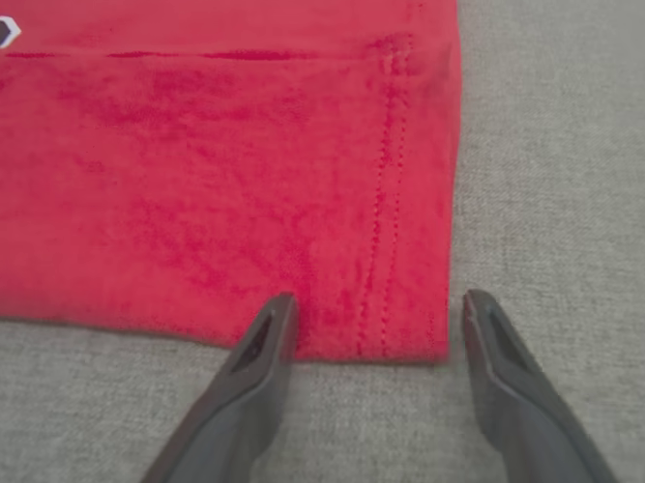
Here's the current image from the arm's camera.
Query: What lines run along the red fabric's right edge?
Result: Stitching
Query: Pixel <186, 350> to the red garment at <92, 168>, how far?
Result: approximately 5.6 cm
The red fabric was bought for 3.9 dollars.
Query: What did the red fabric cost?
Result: The red fabric cost 3.9 dollars.
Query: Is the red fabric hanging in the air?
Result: No
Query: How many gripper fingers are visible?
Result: There are two gripper fingers visible.
